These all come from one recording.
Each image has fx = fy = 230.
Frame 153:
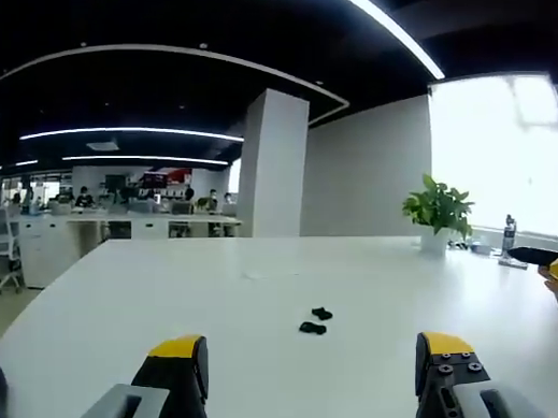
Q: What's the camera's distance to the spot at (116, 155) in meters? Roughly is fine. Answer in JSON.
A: {"result_m": 4.3}
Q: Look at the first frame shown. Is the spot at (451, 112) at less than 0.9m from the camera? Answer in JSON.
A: {"result": false}
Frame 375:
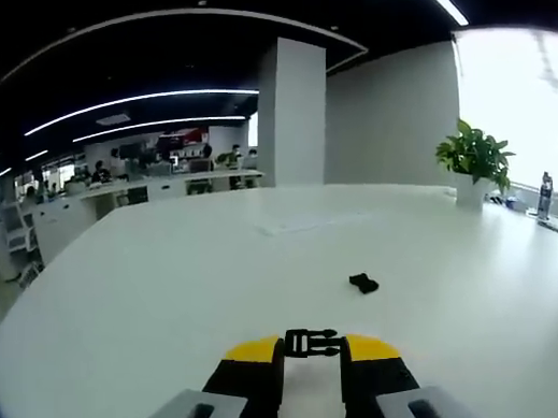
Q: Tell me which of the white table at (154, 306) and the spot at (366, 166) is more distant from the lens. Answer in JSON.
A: {"result": "spot at (366, 166)"}
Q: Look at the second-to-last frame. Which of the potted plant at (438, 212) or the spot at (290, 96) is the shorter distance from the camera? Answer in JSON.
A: {"result": "potted plant at (438, 212)"}
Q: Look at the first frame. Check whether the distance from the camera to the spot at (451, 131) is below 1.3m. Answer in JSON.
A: {"result": false}
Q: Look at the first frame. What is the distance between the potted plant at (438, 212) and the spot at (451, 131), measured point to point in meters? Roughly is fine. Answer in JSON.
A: {"result_m": 1.9}
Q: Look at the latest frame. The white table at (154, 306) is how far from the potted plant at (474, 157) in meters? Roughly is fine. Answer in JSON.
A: {"result_m": 1.1}
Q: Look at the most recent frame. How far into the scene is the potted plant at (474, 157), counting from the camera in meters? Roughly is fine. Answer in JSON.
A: {"result_m": 0.6}
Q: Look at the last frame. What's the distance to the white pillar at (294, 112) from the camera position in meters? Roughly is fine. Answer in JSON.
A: {"result_m": 2.6}
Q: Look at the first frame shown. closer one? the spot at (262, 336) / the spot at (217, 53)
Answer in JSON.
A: {"result": "spot at (262, 336)"}
